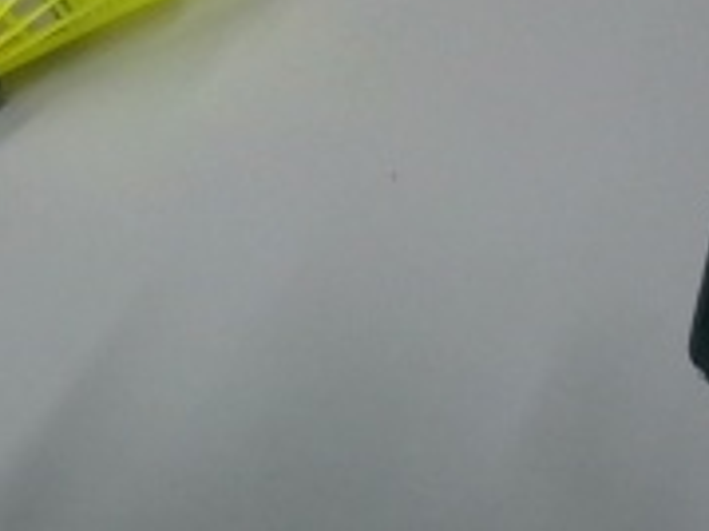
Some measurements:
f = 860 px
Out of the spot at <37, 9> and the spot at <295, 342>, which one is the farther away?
The spot at <37, 9>

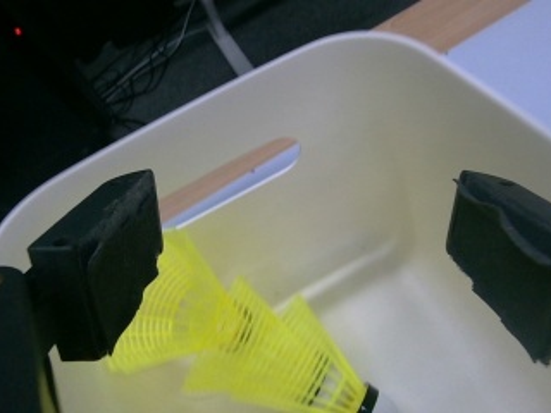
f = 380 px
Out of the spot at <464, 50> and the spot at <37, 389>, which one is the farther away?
The spot at <464, 50>

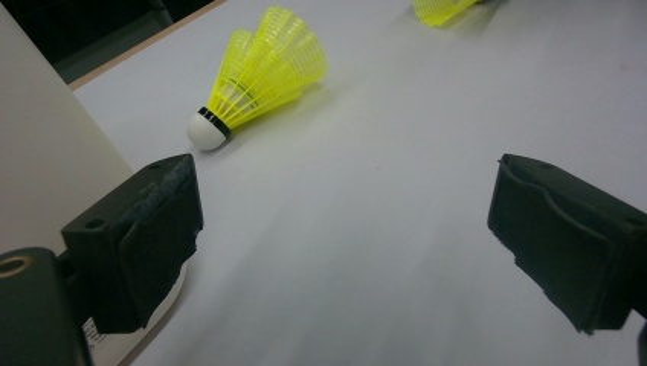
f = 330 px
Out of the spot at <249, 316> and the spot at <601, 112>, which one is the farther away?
The spot at <601, 112>

